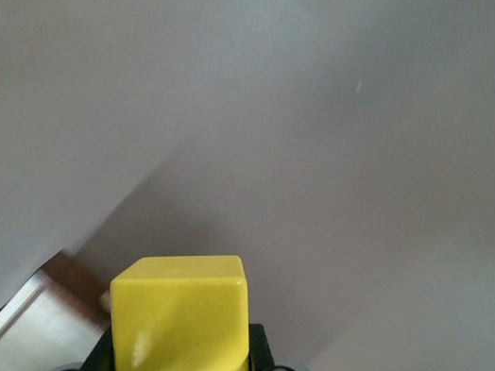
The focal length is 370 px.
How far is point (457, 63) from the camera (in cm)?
47.0
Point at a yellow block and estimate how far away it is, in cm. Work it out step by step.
Location: (180, 308)
Edge pixels: (114, 335), (248, 333)
Size in the image = √((248 − 114)² + (335 − 333)²) = 134 px
Physical size ≈ 4.9 cm
Distance = focal length × physical size / size in the image = 370 × 4.9 / 134 = 13.5 cm
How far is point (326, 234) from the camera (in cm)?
50.1
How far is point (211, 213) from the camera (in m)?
0.484
